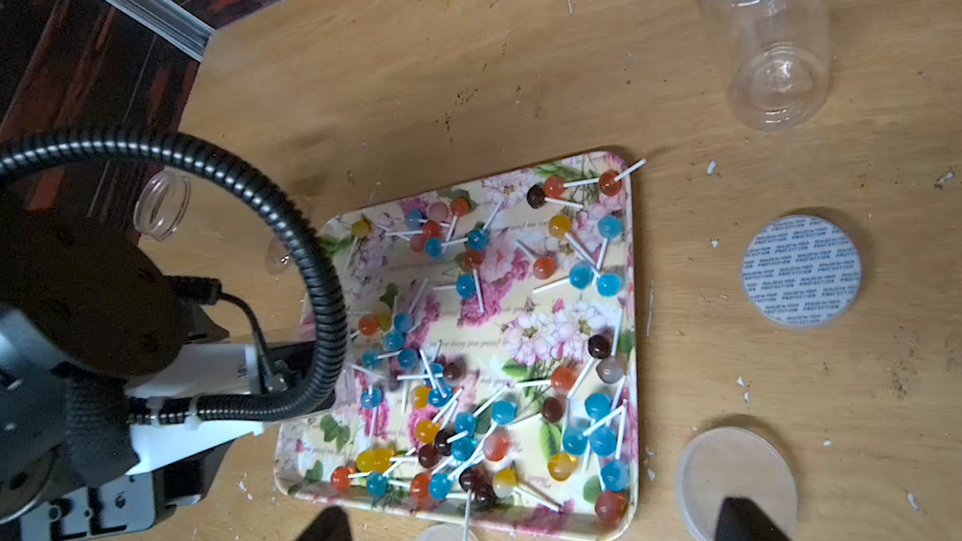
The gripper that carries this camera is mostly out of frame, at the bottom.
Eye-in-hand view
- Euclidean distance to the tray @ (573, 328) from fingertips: 218 mm
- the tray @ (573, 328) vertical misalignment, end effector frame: down: 94 mm
